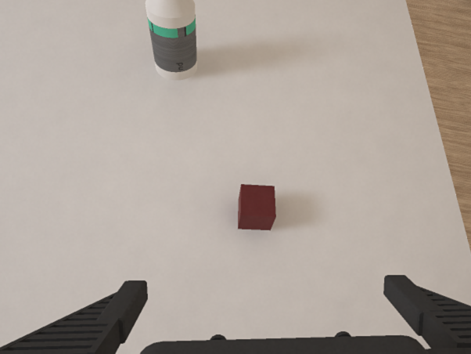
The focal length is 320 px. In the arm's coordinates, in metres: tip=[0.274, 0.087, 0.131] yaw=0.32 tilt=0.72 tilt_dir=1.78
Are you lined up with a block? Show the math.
Block: pixel (256, 206)
Going straight down, the gripper lands at: (235, 337)
Gap right in the picture ≈ 0.019 m
Gap up in the picture ≈ 0.115 m
Picture right, in the arm's axes = (cos(yaw), sin(yaw)) = (cos(0.32), sin(0.32)) = (0.949, 0.315)
Picture up, in the arm's axes = (-sin(yaw), cos(yaw)) = (-0.315, 0.949)
Move = gap right × picture right + gap up × picture up = 0.019 × (0.949, 0.315) + 0.115 × (-0.315, 0.949) = (-0.018, 0.115) m
Goal = tip + move = (0.274, 0.087) + (-0.018, 0.115) = (0.256, 0.202) m
Distance to move = √((-0.018)² + 0.115²) = 0.116 m
Lined up (within 0.02 m)? 0.116 ≥ 0.02, so no
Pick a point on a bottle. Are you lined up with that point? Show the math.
Bottle: pixel (172, 29)
Going straight down, the gripper lands at: (235, 337)
Gap right in the picture ≈ -0.084 m
Gap up in the picture ≈ 0.334 m
Picture right, in the arm's axes = (cos(yaw), sin(yaw)) = (cos(0.32), sin(0.32)) = (0.949, 0.315)
Picture up, in the arm's axes = (-sin(yaw), cos(yaw)) = (-0.315, 0.949)
Move = gap right × picture right + gap up × picture up = -0.084 × (0.949, 0.315) + 0.334 × (-0.315, 0.949) = (-0.185, 0.291) m
Goal = tip + move = (0.274, 0.087) + (-0.185, 0.291) = (0.089, 0.378) m
Distance to move = √((-0.185)² + 0.291²) = 0.345 m
Lined up (within 0.02 m)? 0.345 ≥ 0.02, so no
